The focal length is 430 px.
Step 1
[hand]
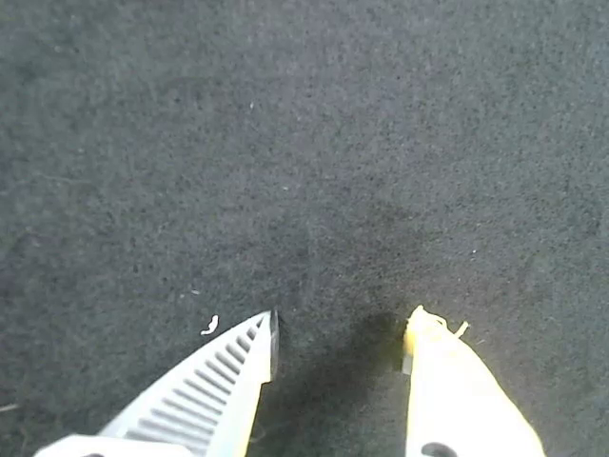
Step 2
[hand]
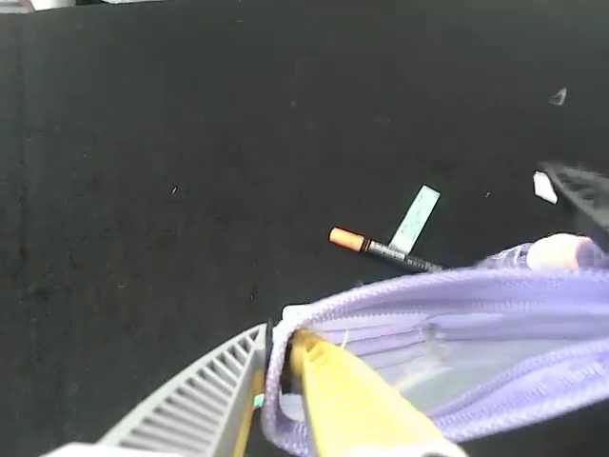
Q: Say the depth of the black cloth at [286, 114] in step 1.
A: ~109 millimetres
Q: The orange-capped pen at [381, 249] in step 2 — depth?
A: ~338 millimetres
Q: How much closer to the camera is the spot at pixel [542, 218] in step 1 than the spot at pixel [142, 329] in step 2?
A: 164 millimetres
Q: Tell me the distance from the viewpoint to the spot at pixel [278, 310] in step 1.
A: ~108 millimetres
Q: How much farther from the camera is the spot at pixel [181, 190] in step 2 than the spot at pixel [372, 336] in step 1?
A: 212 millimetres
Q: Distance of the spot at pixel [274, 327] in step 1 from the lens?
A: ~103 millimetres
